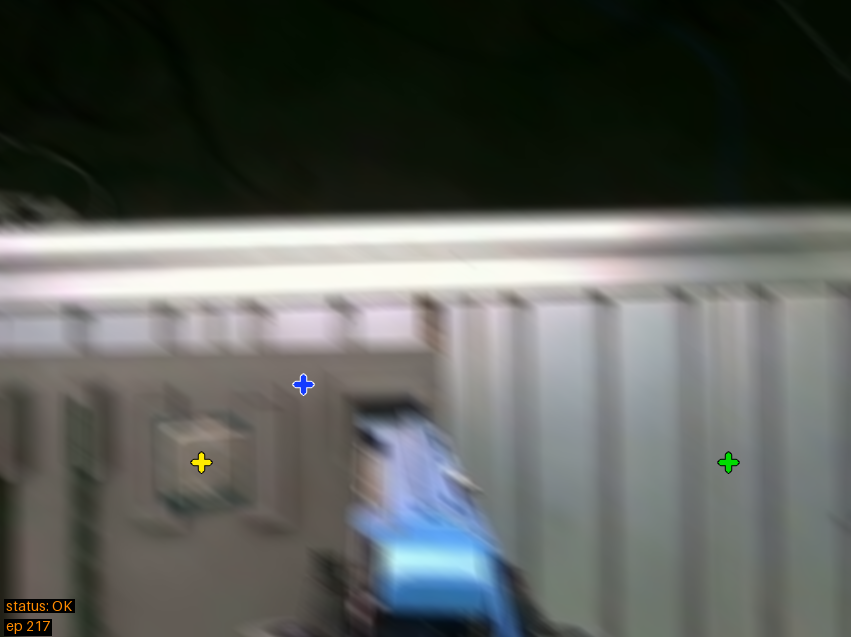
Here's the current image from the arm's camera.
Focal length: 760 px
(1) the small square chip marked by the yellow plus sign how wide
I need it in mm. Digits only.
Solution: 35
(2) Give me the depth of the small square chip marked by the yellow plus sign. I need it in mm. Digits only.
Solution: 328
